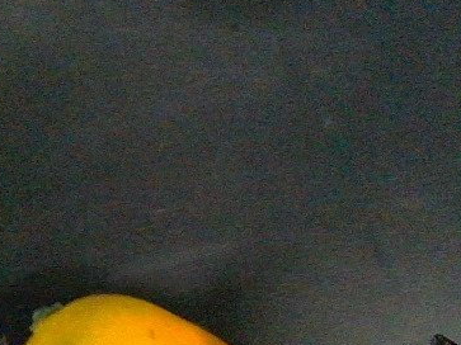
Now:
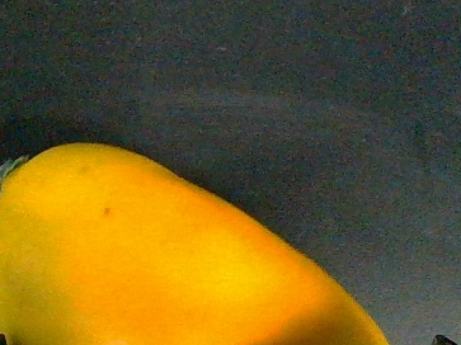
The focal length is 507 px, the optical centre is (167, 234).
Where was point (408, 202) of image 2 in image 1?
[376, 304]
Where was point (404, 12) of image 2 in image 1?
[326, 128]
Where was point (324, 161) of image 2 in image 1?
[285, 288]
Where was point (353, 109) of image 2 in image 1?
[301, 231]
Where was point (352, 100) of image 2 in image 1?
[297, 223]
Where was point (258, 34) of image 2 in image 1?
[195, 188]
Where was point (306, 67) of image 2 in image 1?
[247, 205]
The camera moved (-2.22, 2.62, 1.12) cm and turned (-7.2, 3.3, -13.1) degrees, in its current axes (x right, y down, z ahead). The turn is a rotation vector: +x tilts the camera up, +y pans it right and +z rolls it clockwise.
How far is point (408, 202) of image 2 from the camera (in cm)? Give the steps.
Match in image 1: (376, 304)
Lens distortion: small
Corrected for the turn = (376, 304) rotated by (7.2, -3.3, 13.1) degrees = (327, 280)
Shift in x = 327 − 408 = -81 px
Pixels from centre = 327 − 167 = 160 px
Depth = (focal length × move right − pixels from centre × move ahead) / shift = (507 × (-2.22) − 160 × 1.12) / (-81) = (-1125.54 − 179.2) / (-81) = -1304.74 / (-81) = 16.1 cm
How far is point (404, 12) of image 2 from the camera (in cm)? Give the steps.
Match in image 1: (326, 128)
Lens distortion: small
Corrected for the turn = (326, 128) rotated by (7.2, -3.3, 13.1) degrees = (326, 99)
Shift in y = 99 − 12 = 87 px
Pixels from centre = 99 − 234 = -135 px
Depth = (focal length × move down − pixels from centre × move ahead) / shift = (507 × 2.62 − (-135) × 1.12) / 87 = (1328.34 − (-151.2)) / 87 = 1479.54 / 87 = 17.0 cm
